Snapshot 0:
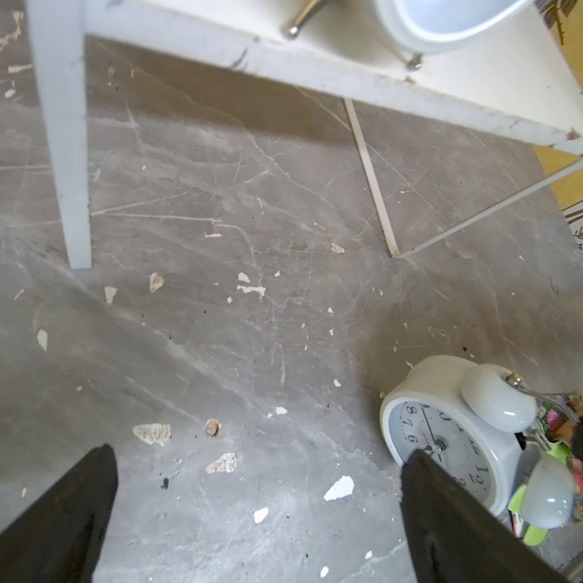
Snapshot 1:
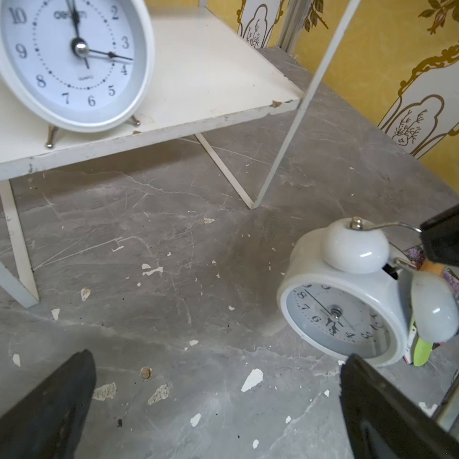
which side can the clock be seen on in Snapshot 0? right
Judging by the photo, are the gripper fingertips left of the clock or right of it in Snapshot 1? left
